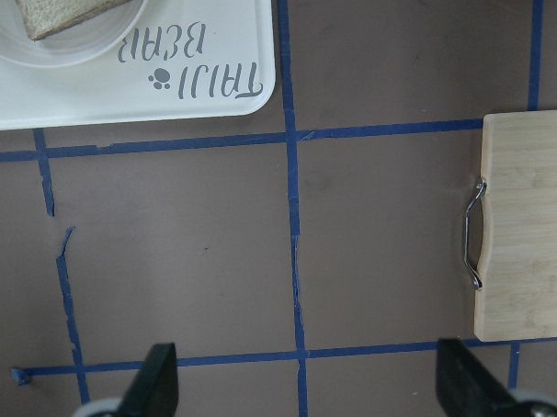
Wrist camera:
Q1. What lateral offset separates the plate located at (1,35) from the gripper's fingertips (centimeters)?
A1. From here, 26.6 cm to the left.

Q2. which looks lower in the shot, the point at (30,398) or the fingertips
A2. The point at (30,398) is lower in the shot.

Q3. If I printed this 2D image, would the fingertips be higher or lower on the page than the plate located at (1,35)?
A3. In the 2D image, the fingertips appear lower than the plate located at (1,35).

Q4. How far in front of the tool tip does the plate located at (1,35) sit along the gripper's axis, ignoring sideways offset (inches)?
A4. 10.1 in along the approach axis.

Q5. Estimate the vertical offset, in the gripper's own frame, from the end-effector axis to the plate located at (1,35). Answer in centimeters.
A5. It's 18.1 cm up in the gripper's frame.

